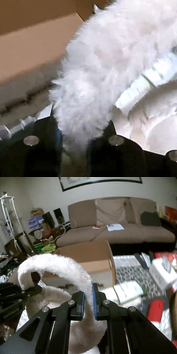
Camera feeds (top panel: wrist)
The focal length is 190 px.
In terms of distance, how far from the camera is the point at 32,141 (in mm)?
81

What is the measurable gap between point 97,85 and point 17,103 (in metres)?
0.321

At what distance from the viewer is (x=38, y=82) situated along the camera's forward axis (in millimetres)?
352

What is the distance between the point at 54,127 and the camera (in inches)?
3.71

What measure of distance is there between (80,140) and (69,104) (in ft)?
0.064

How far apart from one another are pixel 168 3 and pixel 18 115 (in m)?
0.373

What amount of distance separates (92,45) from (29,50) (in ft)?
1.404

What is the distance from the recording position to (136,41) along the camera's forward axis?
0.084 meters

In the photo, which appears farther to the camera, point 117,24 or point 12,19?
point 12,19

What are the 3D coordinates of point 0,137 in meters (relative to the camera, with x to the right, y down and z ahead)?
(-0.176, 0.107, 0.365)

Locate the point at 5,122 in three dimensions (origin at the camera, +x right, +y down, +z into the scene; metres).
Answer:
(-0.171, 0.078, 0.383)

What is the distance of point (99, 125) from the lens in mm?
92

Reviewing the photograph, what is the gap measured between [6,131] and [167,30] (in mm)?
373

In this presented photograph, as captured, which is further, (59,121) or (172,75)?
(172,75)

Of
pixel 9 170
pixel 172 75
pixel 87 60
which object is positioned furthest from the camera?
pixel 172 75

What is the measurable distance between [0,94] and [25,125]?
0.097 metres

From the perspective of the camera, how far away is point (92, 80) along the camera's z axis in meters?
0.086

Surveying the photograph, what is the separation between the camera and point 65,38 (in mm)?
504

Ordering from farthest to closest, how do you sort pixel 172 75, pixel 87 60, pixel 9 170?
pixel 172 75
pixel 87 60
pixel 9 170

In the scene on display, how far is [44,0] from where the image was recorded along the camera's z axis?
0.487m

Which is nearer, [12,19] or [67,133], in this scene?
[67,133]

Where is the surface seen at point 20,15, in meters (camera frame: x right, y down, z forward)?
(-0.189, -0.198, 0.489)

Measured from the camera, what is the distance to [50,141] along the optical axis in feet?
0.278
